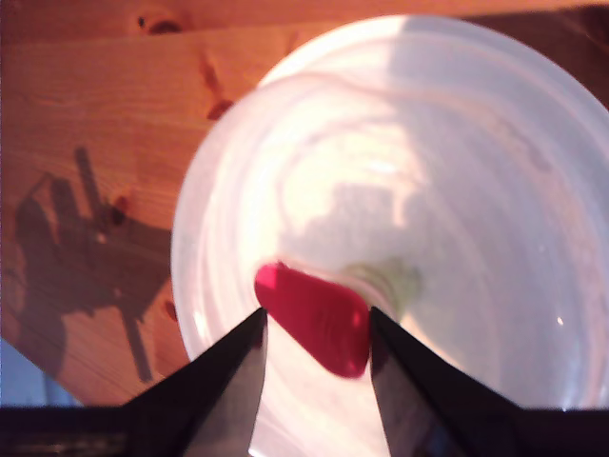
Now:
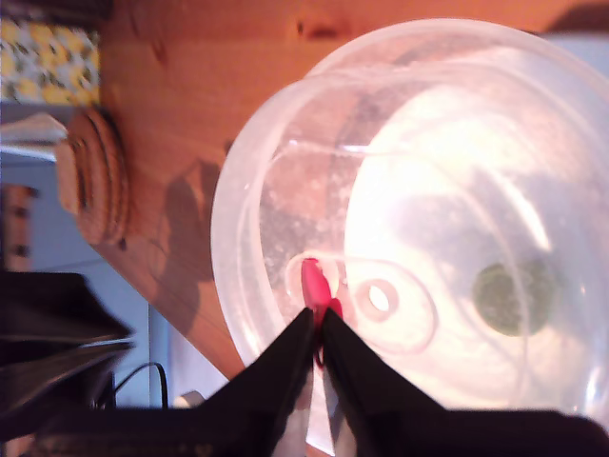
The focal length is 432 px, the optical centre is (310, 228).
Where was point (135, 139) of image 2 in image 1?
out of view
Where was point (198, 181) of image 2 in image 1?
[49, 200]
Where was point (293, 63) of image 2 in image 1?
[138, 62]
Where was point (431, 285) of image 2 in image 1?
hidden
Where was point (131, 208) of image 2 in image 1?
out of view
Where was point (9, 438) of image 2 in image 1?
out of view
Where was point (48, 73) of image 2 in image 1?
out of view
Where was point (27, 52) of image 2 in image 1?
out of view
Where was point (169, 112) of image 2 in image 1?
[12, 125]
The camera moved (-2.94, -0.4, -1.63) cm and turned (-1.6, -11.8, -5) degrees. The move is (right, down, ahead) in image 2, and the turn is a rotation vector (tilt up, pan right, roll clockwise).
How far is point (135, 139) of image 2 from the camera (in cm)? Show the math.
Same point in image 1: out of view, so can't triangulate
Depth by eye ≈ 54.6 cm
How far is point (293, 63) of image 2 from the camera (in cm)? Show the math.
Same point in image 1: (138, 62)
Lens distortion: small
With the camera's turn undone = (138, 62) rotated by (1.6, 11.8, 5) degrees = (248, 47)
Disparity in x = 248 - 293 = -45 px
Pixels from centre = 248 - 310 = -62 px
Depth = (focal length · move right - pixels from centre · move ahead) / disparity = (432 · (-2.94) - (-62) · (-1.63)) / (-45) = (-1270.08 - 101.06) / (-45) = -1371.14 / (-45) = 30.5 cm
